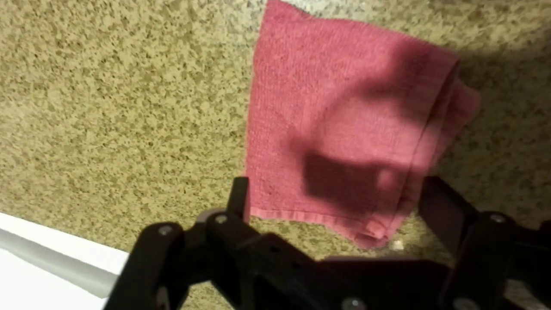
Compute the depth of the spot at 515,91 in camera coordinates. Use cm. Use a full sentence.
From the lens, the spot at 515,91 is about 19.8 cm away.
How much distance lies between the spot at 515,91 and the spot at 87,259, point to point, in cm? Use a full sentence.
The estimated distance from the spot at 87,259 to the spot at 515,91 is 44.7 cm.
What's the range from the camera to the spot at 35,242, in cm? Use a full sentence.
The spot at 35,242 sits 39.0 cm from the camera.
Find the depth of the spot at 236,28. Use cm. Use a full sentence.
Seen from the camera, the spot at 236,28 lies at a depth of 22.9 cm.
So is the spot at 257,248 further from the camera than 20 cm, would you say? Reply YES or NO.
NO
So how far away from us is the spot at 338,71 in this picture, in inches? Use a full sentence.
The spot at 338,71 sits 8.3 in from the camera.
